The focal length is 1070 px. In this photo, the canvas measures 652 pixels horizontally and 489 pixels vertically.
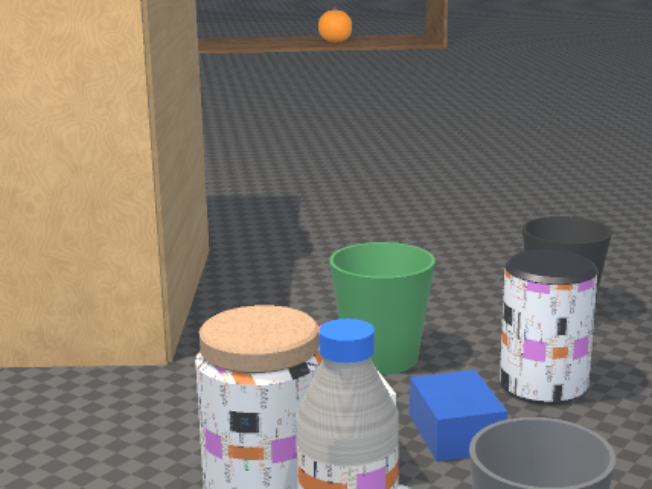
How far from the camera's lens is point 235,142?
67.60 inches

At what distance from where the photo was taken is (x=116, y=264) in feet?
2.978

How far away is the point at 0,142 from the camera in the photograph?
0.875 meters

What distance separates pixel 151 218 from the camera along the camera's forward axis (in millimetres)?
894

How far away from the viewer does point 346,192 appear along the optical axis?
144.0 centimetres

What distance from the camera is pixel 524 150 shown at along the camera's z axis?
5.437 ft

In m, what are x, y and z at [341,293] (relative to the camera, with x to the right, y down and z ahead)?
(0.014, 0.041, 0.895)

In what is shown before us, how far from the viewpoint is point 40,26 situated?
2.773 ft

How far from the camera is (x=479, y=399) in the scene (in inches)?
30.96

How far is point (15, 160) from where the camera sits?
880 mm
